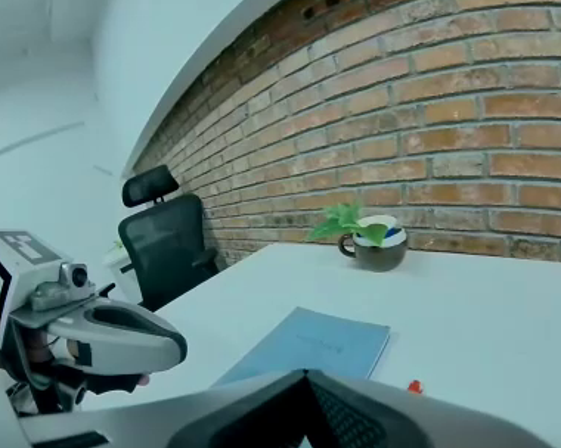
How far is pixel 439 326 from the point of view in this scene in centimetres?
20.7

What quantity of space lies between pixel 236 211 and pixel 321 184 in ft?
1.633

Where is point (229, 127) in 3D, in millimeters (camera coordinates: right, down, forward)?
(-207, -390, 891)

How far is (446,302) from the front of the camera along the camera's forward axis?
240mm

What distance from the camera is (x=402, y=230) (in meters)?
0.362

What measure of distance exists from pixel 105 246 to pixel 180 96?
1.866m

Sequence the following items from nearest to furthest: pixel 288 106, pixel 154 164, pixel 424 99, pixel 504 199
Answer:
pixel 504 199, pixel 424 99, pixel 288 106, pixel 154 164

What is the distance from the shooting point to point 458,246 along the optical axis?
0.426 metres

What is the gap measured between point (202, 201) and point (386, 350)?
3.994 feet

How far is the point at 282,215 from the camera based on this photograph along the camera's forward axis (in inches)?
32.73

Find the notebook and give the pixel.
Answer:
(318, 339)

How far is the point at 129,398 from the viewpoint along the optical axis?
0.750ft

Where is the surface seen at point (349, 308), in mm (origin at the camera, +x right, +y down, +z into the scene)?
(99, 123, 299)

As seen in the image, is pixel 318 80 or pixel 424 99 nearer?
pixel 424 99

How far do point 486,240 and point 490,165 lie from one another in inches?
6.56

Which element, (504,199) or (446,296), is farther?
(504,199)

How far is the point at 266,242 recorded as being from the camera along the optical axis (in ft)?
3.141

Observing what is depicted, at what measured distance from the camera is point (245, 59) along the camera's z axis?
71.7 centimetres
